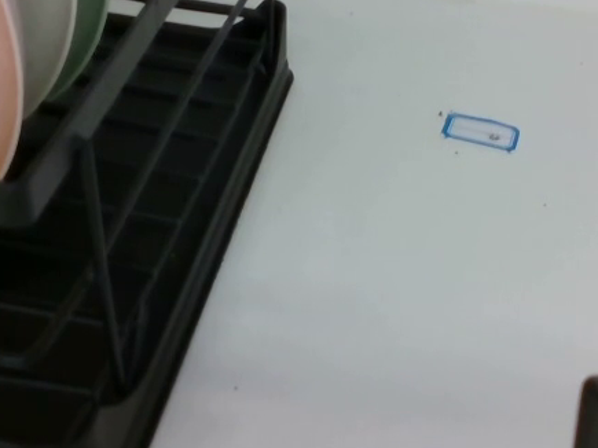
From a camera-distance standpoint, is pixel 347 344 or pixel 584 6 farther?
pixel 584 6

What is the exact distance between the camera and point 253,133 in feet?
1.333

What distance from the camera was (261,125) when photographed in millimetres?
421

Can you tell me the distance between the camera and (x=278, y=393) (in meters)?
0.314

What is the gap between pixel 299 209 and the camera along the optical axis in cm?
39.0

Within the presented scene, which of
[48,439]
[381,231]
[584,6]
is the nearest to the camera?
[48,439]

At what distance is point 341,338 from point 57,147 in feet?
0.576

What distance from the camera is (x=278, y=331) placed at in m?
0.335

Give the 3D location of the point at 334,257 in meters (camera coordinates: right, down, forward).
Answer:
(0.016, 0.015, 0.367)

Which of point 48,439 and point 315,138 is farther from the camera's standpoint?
point 315,138

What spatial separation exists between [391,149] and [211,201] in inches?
4.34

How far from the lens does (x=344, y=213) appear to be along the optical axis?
38.8 cm

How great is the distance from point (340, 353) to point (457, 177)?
0.415ft

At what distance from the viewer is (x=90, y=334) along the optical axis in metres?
0.303

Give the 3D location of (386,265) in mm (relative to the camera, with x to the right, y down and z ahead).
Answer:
(39, 19, 365)

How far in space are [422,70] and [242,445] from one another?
26.3 centimetres

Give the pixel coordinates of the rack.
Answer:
[149, 278]

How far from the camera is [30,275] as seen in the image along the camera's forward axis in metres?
0.323
